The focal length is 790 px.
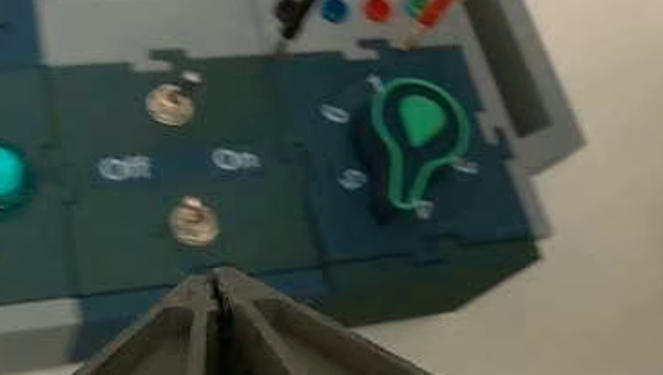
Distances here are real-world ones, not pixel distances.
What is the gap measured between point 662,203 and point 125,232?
334 mm

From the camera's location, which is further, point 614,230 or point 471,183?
point 614,230

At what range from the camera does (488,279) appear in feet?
1.236

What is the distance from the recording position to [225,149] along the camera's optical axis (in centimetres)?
32.9

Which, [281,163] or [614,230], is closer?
[281,163]

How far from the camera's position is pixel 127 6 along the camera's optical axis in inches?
13.40

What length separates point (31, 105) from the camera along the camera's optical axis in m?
0.303

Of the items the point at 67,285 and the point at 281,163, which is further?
the point at 281,163

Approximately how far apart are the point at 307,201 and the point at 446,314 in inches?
4.86

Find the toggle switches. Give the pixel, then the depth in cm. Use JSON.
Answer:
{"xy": [191, 223], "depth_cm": 30.8}

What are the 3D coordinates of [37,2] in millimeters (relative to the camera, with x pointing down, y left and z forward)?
(-81, 127, 324)

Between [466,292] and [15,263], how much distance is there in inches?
8.32

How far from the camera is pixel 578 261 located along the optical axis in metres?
0.462

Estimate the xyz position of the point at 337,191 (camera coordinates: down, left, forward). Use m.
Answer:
(0.001, -0.001, 0.340)

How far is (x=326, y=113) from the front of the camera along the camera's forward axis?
355 mm

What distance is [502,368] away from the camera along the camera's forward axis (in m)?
0.418

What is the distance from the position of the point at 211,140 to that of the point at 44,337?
10.6cm

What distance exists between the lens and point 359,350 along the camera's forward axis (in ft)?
0.282
